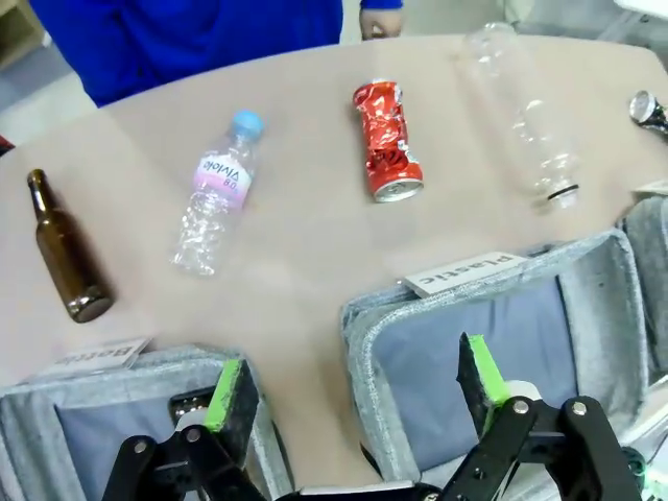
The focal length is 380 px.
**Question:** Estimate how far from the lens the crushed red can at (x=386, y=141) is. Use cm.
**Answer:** 36.7 cm

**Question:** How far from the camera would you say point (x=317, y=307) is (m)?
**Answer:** 0.367 m

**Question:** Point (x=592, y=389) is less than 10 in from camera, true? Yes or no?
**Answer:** no

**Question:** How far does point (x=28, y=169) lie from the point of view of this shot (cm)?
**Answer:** 37.1 cm

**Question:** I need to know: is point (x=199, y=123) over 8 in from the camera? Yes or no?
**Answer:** yes

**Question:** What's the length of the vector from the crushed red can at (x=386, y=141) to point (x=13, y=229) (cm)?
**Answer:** 46.8 cm

